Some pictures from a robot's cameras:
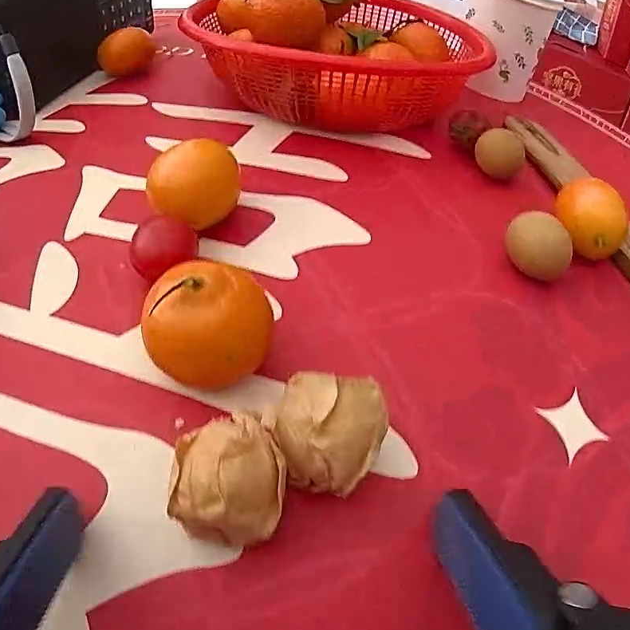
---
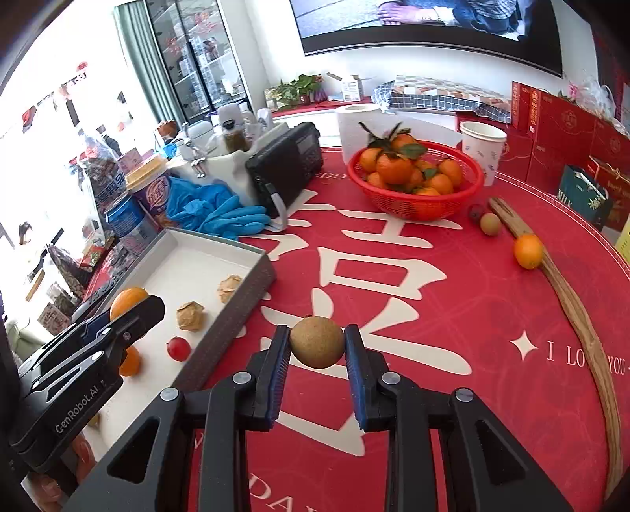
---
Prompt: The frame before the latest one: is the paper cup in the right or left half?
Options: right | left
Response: right

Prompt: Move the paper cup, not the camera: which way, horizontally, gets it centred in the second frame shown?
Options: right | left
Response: left

